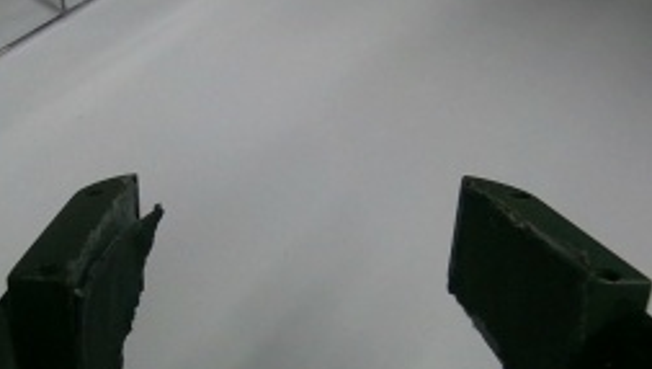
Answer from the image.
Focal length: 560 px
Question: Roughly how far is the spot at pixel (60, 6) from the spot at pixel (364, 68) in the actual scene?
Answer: about 13.9 cm

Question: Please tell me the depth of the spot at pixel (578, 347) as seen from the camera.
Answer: about 7.5 cm

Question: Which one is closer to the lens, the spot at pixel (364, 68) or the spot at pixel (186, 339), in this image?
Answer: the spot at pixel (186, 339)

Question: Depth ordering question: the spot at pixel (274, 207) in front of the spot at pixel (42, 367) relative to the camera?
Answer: no

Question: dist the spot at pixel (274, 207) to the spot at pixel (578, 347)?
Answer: about 13.9 cm

